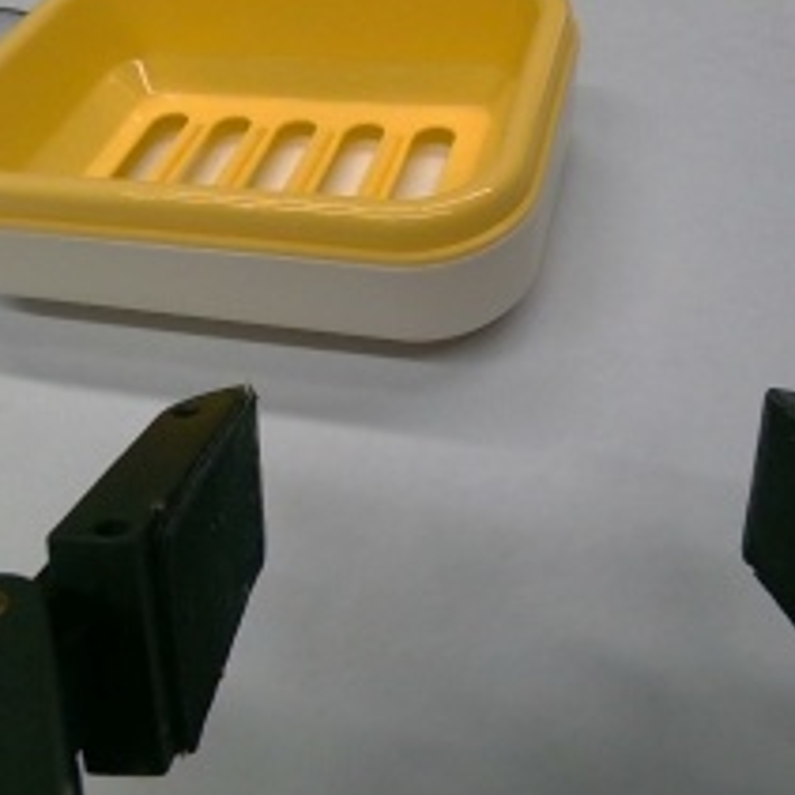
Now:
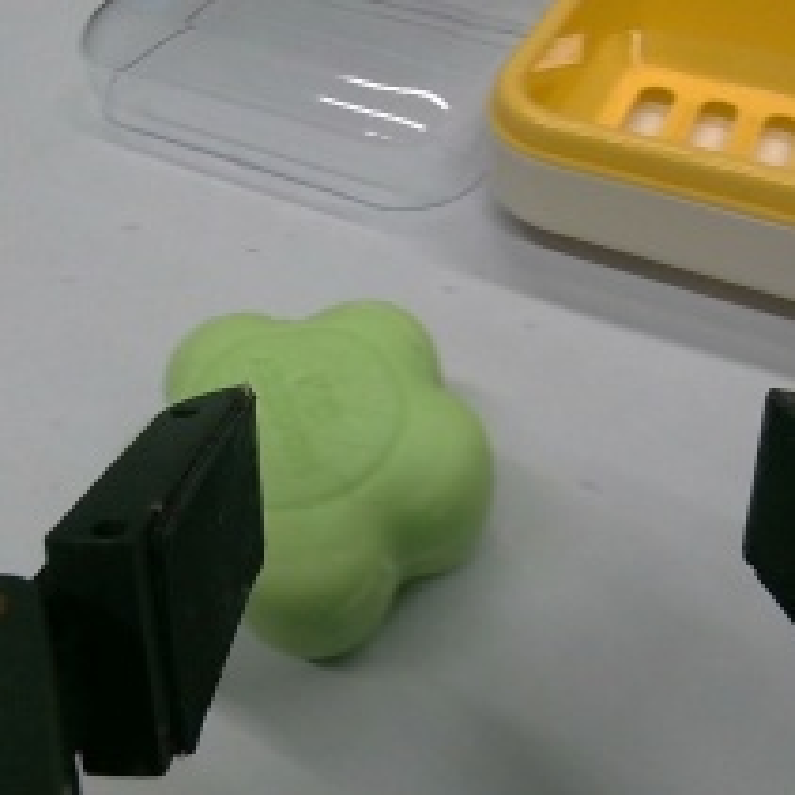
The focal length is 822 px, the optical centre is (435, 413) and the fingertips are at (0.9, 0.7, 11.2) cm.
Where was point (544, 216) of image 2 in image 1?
[2, 282]
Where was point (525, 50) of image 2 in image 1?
out of view
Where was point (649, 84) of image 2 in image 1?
[163, 112]
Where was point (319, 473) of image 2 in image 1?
out of view
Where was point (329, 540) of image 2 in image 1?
out of view
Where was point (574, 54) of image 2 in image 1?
[42, 101]
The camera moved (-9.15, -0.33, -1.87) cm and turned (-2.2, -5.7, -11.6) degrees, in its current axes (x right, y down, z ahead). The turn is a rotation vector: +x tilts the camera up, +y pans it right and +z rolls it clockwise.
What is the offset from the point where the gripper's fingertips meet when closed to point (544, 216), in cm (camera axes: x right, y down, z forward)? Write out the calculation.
Match in image 1: (2, 282)
Lens distortion: small
Without the rotation = (2, 282) rotated by (2.2, 5.7, 11.6) degrees = (134, 182)
Disparity in x = 134 − 544 = -410 px
Pixels from centre = 134 − 435 = -301 px
Depth = (focal length × move right − pixels from centre × move ahead) / disparity = (822 × (-9.15) − (-301) × (-1.87)) / (-410) = (-7521.3 − 562.87) / (-410) = -8084.17 / (-410) = 19.7 cm
Right of the camera = (x − centre x) × depth / focal length = (544 − 435) × 19.7 / 822 = 2.6 cm
Down from the camera = (y − centre y) × depth / focal length = (216 − 413) × 19.7 / 822 = -4.7 cm
Offset = (right, down, depth) − fingertips = (2.6, -4.7, 19.7) − (0.9, 0.7, 11.2) = (1.7, -5.4, 8.5) cm
Would the fingertips close on that exact spot? no
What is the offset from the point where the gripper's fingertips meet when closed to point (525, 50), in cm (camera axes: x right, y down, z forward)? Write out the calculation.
Match in image 1: out of view, so can't triangulate
Depth by eye ≈ 19.6 cm
Right of the camera = (x − centre x) × depth / focal length = (525 − 435) × 19.6 / 822 = 2.1 cm
Down from the camera = (y − centre y) × depth / focal length = (50 − 413) × 19.6 / 822 = -8.7 cm
Offset = (right, down, depth) − fingertips = (2.1, -8.7, 19.6) − (0.9, 0.7, 11.2) = (1.2, -9.4, 8.4) cm
Would the fingertips close on that exact spot? no
